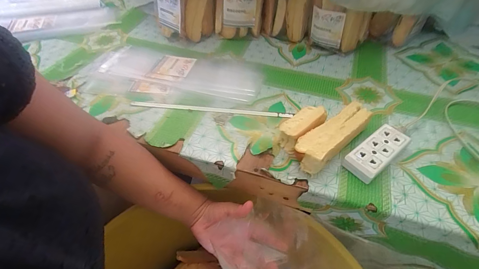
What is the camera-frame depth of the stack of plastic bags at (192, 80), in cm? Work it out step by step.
Edge pixels: (104, 61), (261, 87)
Actual size across the line of sight: about 31.0 cm
Apparent size = sqrt((261 - 104)^2 + (87 - 61)^2) = 159 px
Focal length: about 260 px
Depth = focal length * actual size / apparent size = 260 * 31.0 / 159 = 50.7 cm
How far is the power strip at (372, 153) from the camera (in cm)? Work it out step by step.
Edge pixels: (353, 174), (398, 130)
Actual size across the line of sight: about 9.1 cm
Apparent size = sqrt((398 - 353)^2 + (174 - 130)^2) = 63 px
Depth = focal length * actual size / apparent size = 260 * 9.1 / 63 = 37.6 cm
